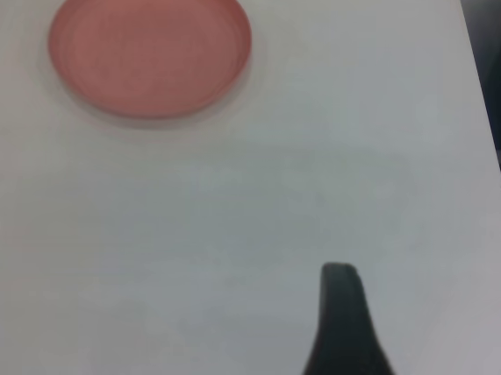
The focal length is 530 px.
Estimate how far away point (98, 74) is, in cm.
53.8
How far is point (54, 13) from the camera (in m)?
0.58
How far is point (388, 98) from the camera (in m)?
0.55
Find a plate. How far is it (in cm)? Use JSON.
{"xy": [150, 40], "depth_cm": 56.6}
